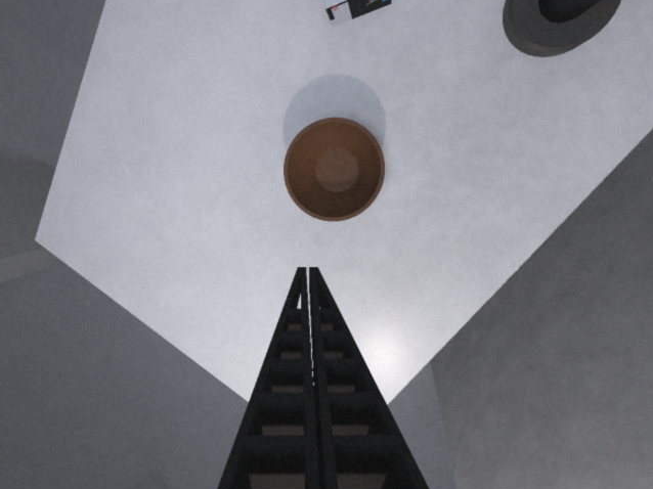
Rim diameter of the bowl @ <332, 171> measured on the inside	10.7 centimetres
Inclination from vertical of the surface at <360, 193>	39°
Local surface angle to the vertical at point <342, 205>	39°
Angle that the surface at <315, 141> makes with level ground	50°
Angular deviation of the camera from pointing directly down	17°
